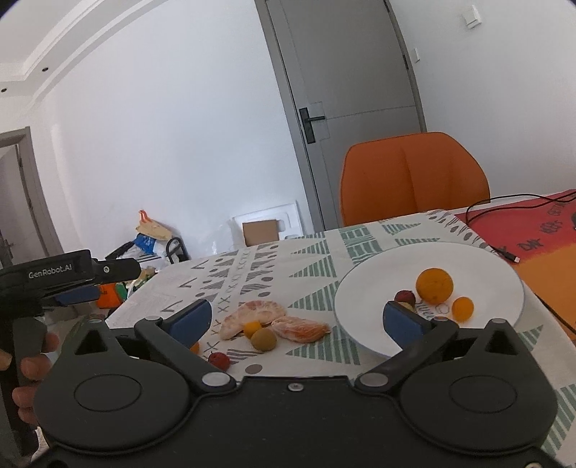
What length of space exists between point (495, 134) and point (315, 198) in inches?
46.45

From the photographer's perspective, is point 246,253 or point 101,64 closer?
point 246,253

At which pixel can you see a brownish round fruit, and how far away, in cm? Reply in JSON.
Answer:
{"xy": [264, 339], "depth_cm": 27.6}

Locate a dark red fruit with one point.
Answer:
(404, 297)

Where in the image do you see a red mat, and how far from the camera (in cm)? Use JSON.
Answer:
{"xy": [522, 234], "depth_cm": 34.4}

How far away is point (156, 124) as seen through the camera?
5.384ft

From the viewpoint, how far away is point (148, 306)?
44.2 cm

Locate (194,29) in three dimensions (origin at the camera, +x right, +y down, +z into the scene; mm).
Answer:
(-716, -1474, 1371)

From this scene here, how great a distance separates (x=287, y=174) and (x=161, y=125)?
999 mm

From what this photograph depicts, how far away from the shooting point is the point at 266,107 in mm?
1572

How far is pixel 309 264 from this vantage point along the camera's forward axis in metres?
0.45

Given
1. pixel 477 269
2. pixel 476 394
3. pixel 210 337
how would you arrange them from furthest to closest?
pixel 210 337, pixel 477 269, pixel 476 394

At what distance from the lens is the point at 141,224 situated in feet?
5.92

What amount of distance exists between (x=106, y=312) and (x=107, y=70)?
2186 millimetres

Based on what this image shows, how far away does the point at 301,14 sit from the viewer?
1309mm

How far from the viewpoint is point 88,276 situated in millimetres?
142

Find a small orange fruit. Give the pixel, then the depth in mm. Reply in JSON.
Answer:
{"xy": [463, 309], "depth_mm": 223}

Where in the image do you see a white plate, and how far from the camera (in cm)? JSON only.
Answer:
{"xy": [364, 288], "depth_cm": 30.5}

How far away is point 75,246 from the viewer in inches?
78.43

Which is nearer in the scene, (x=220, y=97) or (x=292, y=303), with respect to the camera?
(x=292, y=303)

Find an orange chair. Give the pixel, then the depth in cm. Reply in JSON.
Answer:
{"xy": [414, 176], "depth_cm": 76.3}

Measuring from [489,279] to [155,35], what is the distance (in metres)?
2.32

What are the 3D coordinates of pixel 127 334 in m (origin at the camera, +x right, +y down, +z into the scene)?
(-0.058, 0.033, 0.075)
